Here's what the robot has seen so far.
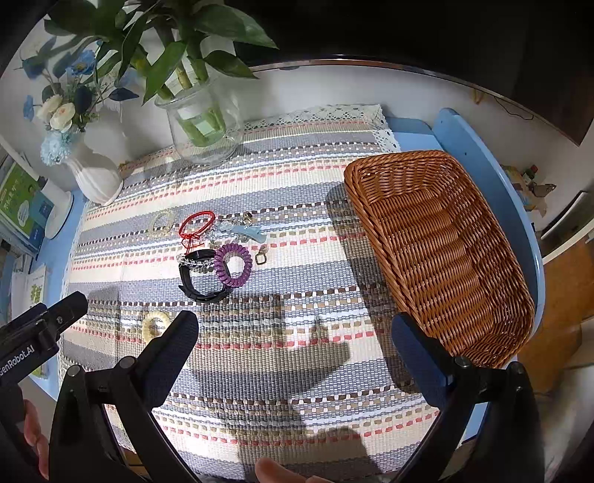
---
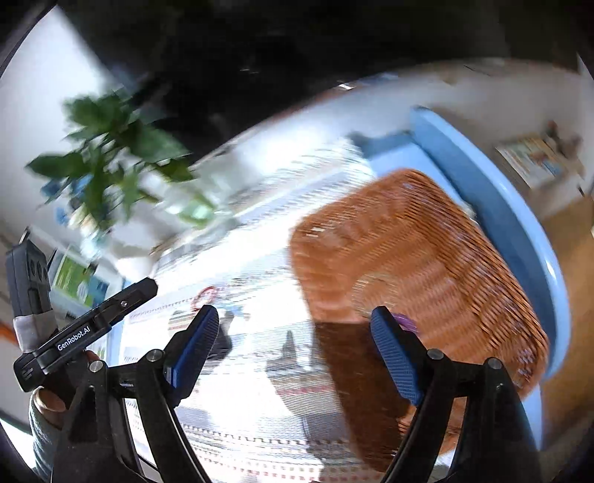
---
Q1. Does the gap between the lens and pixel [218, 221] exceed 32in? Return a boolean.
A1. false

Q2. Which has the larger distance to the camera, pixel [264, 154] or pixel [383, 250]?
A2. pixel [264, 154]

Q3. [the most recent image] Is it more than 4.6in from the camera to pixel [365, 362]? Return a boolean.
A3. true

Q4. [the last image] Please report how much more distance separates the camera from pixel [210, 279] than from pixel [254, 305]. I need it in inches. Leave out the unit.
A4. 3.1

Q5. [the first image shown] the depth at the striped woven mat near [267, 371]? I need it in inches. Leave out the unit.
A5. 9.0

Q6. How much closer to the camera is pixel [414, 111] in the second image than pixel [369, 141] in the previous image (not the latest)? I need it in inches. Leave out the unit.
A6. 2.8

